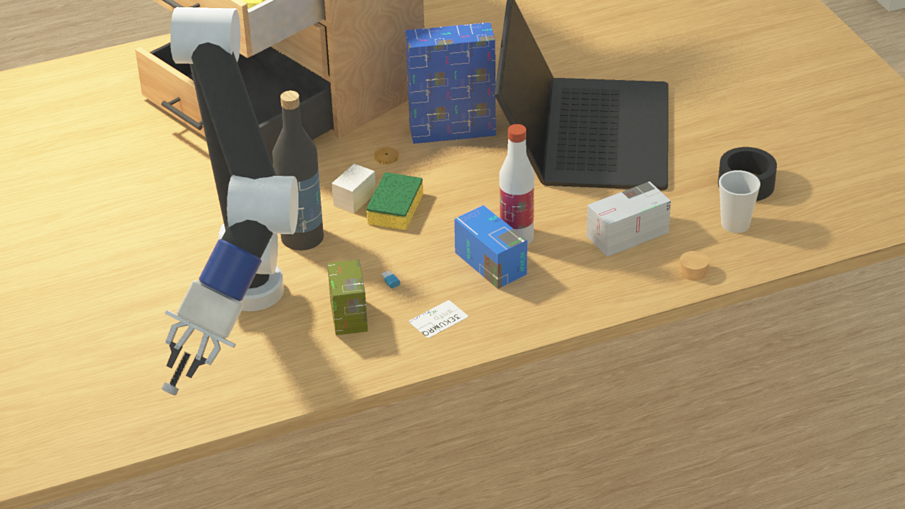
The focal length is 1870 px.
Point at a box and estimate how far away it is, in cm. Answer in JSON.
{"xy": [451, 82], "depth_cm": 343.0}
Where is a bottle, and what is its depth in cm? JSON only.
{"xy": [517, 185], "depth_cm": 317.8}
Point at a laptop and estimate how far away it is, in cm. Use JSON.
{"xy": [581, 119], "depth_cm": 353.6}
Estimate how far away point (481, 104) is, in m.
3.471
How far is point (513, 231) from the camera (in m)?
3.175
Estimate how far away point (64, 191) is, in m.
3.414
